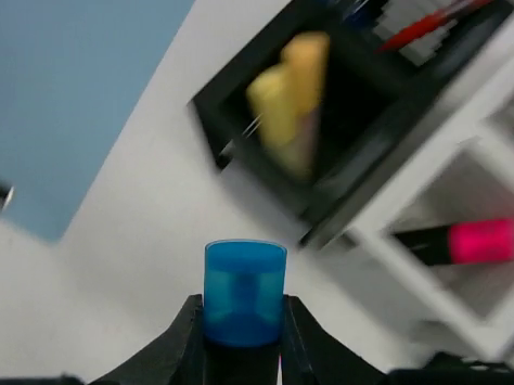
Ranking the pink highlighter cap at (487, 241) and the blue cap at (244, 270) by depth, the farther comes out as the pink highlighter cap.
Measured in 3D, the distance from the pink highlighter cap at (487, 241) to the blue cap at (244, 270) is twenty centimetres.
